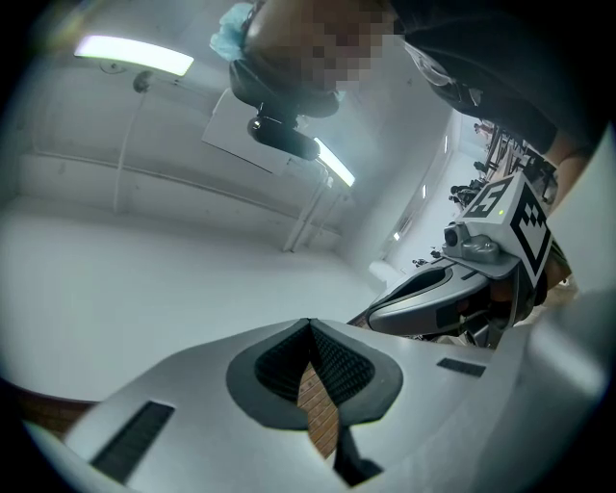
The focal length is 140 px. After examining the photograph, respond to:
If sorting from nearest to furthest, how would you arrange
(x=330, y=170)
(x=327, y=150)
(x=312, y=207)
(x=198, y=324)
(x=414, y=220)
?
(x=198, y=324) → (x=327, y=150) → (x=330, y=170) → (x=312, y=207) → (x=414, y=220)

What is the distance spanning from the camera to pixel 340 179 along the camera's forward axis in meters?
2.286

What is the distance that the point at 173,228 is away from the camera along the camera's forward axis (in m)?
1.237

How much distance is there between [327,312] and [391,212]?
8.607 feet

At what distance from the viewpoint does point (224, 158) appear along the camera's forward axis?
5.039 ft

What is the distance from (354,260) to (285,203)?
2063 millimetres

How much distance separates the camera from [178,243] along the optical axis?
1.135m

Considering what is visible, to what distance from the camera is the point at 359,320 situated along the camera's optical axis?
6.069 feet

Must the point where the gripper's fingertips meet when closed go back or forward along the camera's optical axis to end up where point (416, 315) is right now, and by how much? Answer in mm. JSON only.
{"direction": "back", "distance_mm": 22}

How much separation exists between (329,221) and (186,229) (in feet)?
8.701

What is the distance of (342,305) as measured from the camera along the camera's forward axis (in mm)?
1726

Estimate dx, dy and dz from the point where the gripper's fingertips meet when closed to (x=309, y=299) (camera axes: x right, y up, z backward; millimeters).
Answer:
(5, -516, -1416)

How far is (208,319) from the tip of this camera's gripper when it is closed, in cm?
100.4

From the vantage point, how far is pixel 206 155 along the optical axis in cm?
138.1

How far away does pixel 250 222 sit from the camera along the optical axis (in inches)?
80.41

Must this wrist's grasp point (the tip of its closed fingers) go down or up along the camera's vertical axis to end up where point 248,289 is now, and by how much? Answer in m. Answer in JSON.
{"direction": "down", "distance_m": 0.314}

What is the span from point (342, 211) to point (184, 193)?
2.946 m

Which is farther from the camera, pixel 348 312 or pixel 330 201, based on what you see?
pixel 330 201

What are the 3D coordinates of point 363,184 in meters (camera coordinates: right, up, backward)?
(1.292, 1.485, -3.135)

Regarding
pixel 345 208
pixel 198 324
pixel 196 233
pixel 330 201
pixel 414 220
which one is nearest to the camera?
pixel 198 324

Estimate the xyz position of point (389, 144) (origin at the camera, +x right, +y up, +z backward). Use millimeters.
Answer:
(1908, 2423, -2745)

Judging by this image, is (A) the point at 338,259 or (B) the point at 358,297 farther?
(A) the point at 338,259

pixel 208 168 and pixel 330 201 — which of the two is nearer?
pixel 208 168

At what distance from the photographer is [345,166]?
2.137 m

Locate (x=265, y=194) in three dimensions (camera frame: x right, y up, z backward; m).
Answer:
(-0.677, 0.829, -2.163)

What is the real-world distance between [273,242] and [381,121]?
338.6cm

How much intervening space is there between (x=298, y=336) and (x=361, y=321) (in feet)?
7.059
